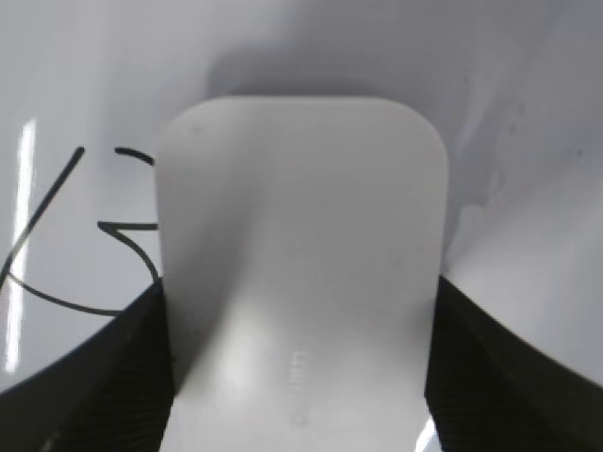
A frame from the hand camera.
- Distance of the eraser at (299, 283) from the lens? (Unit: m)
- 0.107 metres.
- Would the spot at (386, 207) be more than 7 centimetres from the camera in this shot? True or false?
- True.
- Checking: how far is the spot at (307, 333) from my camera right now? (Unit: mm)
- 110 millimetres.
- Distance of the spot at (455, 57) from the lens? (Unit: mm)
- 126 millimetres.
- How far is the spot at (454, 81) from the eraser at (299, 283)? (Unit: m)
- 0.071 metres.
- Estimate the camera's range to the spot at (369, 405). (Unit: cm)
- 11.6 centimetres.
